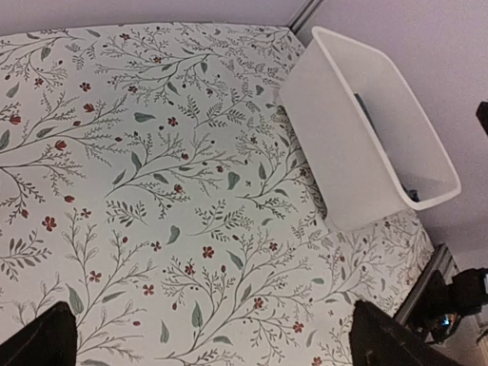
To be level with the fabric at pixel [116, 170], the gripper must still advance 12 in.
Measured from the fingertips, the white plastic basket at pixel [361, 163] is 16 in away.
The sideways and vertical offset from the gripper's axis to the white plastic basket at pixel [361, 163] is 8 in right and 4 in down.
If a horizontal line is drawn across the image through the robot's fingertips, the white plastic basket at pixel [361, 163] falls above it.
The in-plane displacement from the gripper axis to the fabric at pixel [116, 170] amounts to 5 in left and 4 in down.
